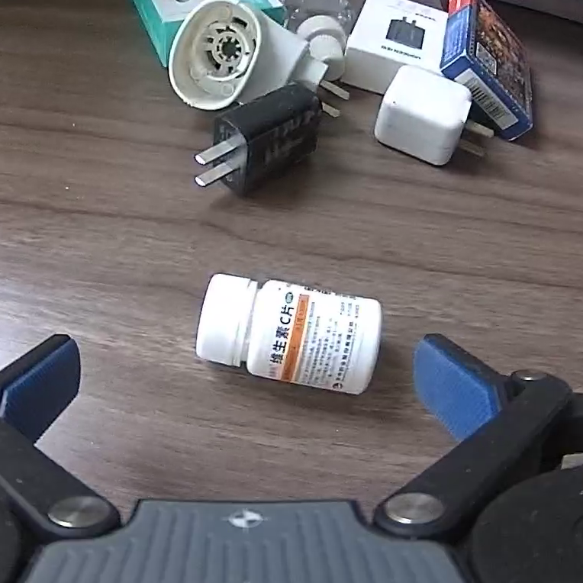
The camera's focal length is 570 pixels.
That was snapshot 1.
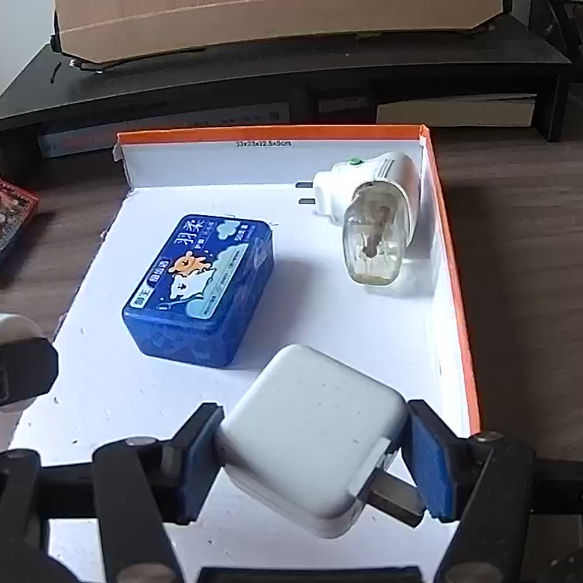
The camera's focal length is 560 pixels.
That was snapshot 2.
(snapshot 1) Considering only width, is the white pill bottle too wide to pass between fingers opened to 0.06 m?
nope
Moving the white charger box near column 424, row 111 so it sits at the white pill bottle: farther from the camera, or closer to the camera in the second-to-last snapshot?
closer
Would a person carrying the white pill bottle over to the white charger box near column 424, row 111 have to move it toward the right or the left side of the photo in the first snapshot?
right
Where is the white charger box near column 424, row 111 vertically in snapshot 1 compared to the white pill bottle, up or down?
up
